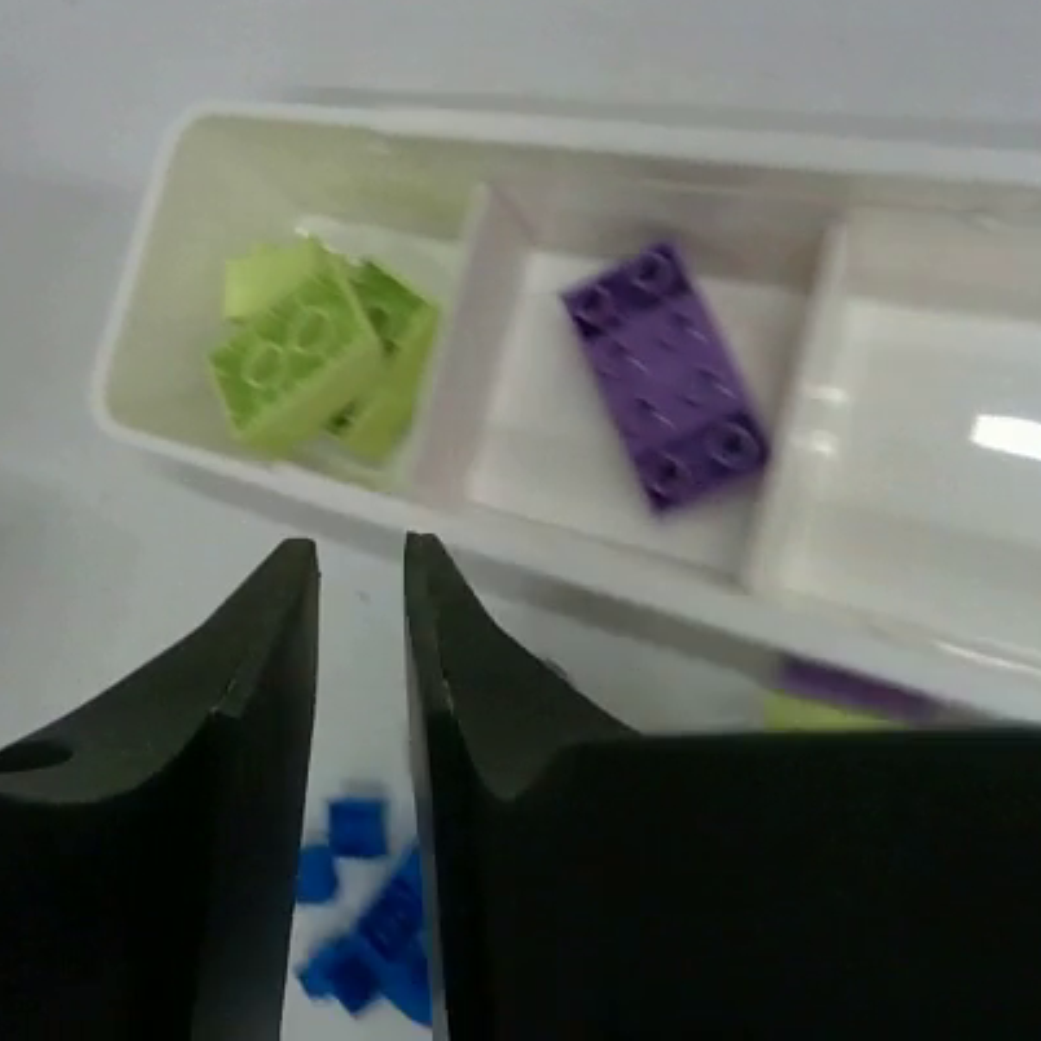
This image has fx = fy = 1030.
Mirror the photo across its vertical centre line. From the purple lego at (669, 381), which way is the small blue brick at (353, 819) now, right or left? Right
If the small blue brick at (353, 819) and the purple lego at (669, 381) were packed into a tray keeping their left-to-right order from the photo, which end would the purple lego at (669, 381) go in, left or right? Right
